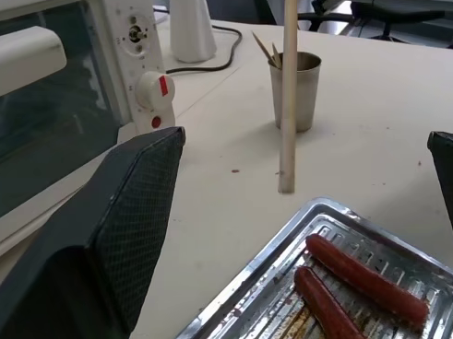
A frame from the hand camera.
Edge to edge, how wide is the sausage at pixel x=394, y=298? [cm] Around 1.7 cm
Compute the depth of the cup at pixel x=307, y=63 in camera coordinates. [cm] Around 44.0 cm
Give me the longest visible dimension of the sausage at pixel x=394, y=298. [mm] Around 96 mm
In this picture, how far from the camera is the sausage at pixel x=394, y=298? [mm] Around 241 mm
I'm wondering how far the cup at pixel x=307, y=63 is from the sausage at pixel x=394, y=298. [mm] Around 278 mm
